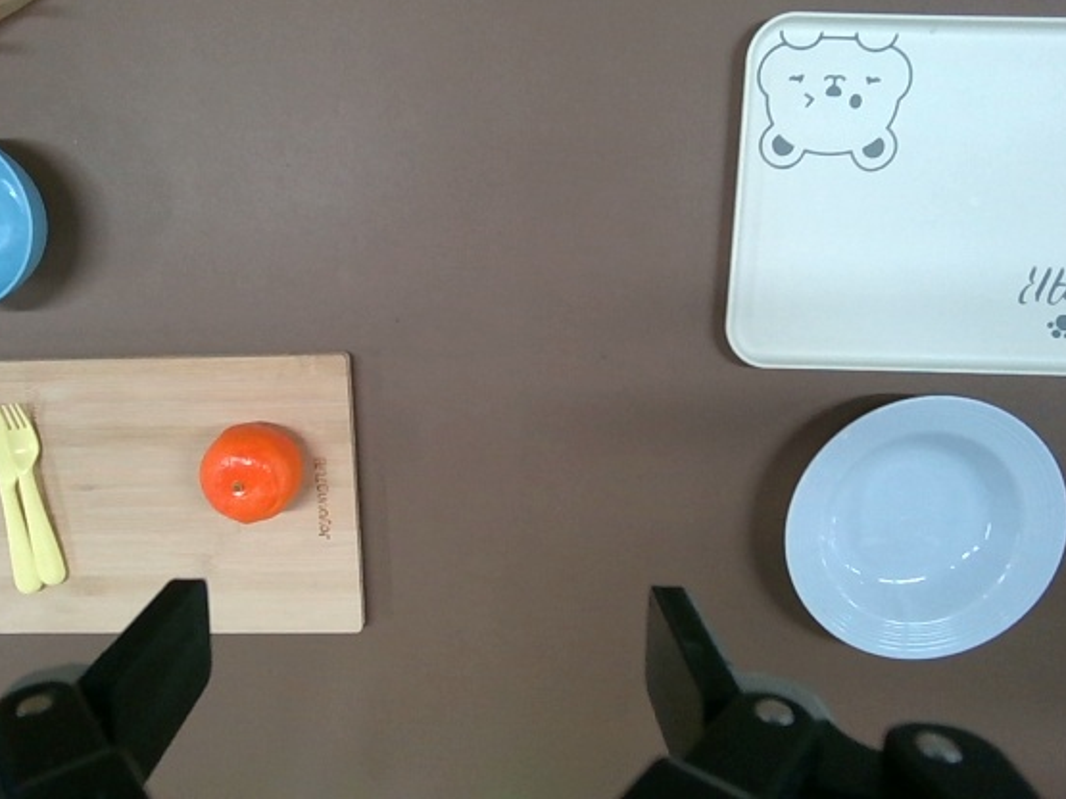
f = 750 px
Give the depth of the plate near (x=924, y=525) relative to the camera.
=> 607 mm
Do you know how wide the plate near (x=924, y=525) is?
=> 222 mm
